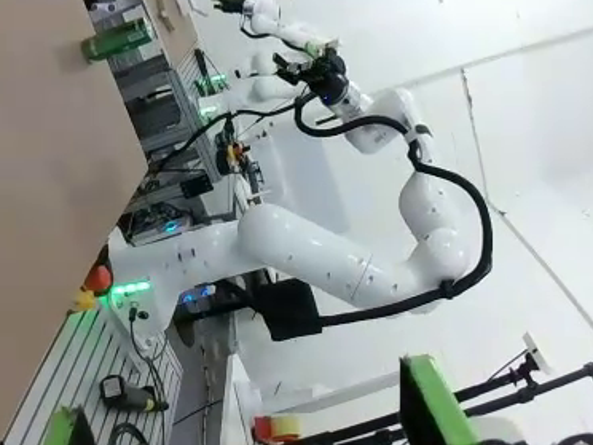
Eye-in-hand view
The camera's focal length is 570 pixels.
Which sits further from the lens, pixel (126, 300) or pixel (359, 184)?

pixel (359, 184)

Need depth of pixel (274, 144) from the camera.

about 9.3 feet

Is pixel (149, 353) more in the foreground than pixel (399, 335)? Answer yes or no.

yes

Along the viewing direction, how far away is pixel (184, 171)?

about 9.3 feet

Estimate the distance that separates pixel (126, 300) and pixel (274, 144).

about 6.2 feet

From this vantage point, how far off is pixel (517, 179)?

about 16.8 feet

